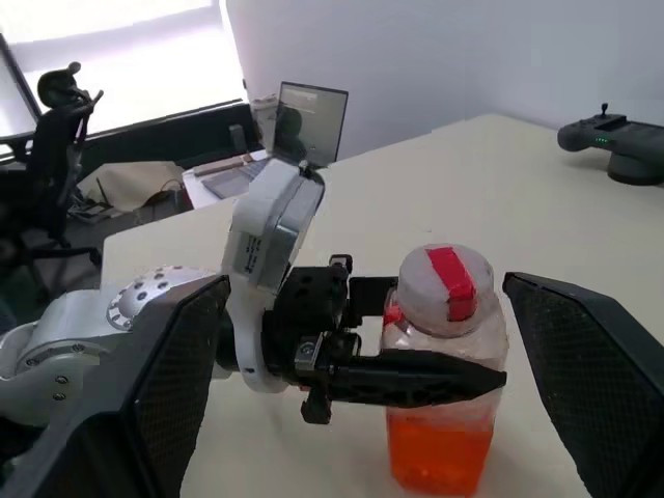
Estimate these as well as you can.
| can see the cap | yes |
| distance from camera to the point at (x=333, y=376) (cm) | 16.6 |
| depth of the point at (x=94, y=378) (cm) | 6.1 |
